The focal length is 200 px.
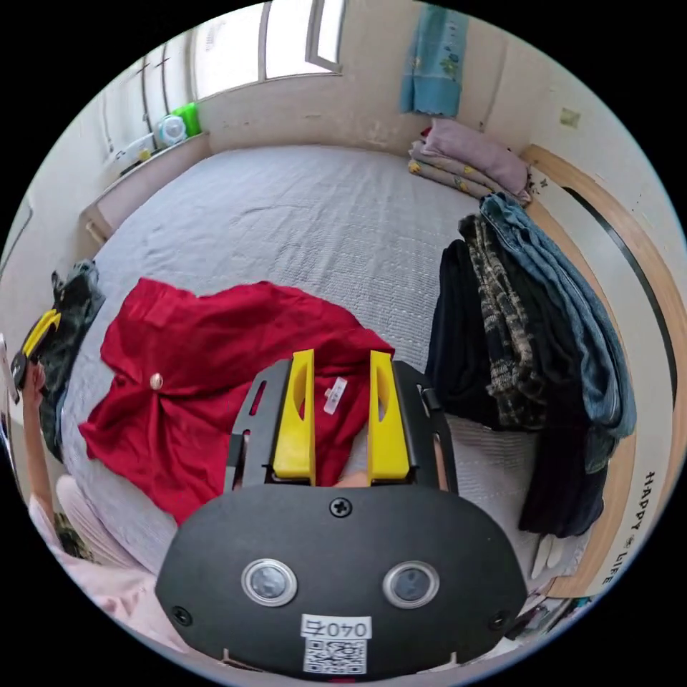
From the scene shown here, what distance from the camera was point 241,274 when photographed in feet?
1.358

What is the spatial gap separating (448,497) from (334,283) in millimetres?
421

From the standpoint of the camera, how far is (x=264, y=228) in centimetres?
49.2

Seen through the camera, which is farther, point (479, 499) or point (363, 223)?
point (363, 223)

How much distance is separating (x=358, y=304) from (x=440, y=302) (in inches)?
6.57

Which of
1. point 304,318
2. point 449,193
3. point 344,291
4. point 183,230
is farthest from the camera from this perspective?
point 449,193

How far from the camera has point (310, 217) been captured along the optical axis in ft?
1.716

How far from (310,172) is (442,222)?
2.085 feet

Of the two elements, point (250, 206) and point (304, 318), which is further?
point (250, 206)

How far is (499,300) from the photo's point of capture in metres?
0.237

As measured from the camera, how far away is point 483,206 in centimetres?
23.6

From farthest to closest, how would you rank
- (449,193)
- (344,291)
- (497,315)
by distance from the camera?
(449,193) → (344,291) → (497,315)

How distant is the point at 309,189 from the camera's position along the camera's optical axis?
0.610 meters

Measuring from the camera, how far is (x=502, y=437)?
0.988ft

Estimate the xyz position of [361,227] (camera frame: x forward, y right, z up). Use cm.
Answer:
(51.5, 4.9, 35.3)

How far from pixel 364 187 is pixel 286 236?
44.5cm

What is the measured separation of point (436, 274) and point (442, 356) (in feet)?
0.883

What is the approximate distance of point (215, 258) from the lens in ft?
1.422

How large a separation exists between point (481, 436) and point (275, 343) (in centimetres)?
40.6

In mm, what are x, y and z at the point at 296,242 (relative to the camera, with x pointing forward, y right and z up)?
(468, -124, 278)

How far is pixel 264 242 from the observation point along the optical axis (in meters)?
0.464

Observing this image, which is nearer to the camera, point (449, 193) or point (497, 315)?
point (497, 315)

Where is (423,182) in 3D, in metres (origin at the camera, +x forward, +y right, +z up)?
(0.748, 0.393, 0.841)
